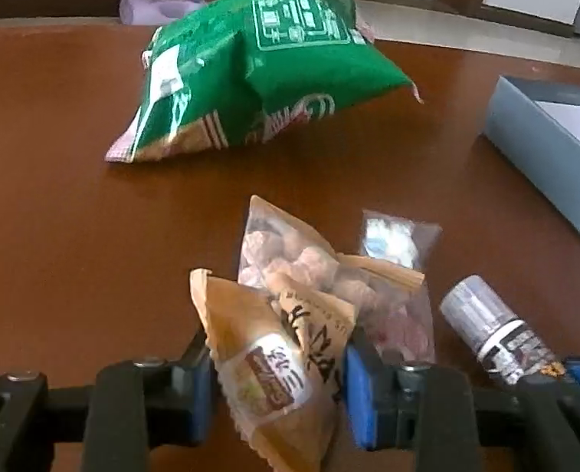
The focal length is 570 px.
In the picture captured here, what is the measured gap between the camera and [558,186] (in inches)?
12.24

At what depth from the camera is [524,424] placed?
94 mm

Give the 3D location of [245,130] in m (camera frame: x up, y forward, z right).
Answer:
(0.051, 0.273, -0.021)

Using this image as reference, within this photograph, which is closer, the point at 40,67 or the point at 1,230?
the point at 1,230

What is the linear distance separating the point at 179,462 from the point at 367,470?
0.056 metres

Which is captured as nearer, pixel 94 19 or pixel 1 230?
pixel 1 230

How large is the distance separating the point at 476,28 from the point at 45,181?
9.083 ft

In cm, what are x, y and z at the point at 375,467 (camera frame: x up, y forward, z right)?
(-7.0, 16.3, 2.6)

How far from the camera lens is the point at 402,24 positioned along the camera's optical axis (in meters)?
2.287

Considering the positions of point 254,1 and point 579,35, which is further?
point 579,35

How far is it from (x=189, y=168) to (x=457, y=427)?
0.200 meters

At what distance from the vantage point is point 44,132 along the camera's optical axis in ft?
0.847

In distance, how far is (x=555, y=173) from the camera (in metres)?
0.311

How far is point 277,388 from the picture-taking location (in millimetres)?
137

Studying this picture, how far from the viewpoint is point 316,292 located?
163 mm

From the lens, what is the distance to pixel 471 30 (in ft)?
8.320
